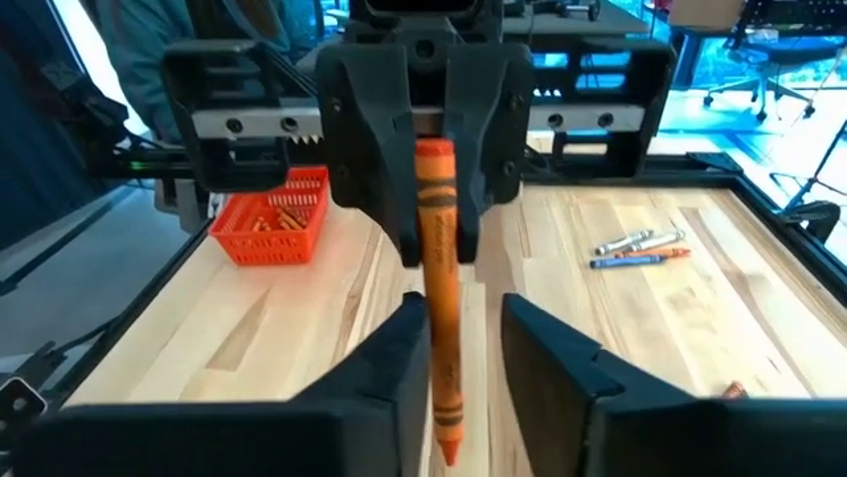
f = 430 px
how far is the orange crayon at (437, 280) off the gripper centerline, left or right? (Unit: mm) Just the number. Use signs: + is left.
+9
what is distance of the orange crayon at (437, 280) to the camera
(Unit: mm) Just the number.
102
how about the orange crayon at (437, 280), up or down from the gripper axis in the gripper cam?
up
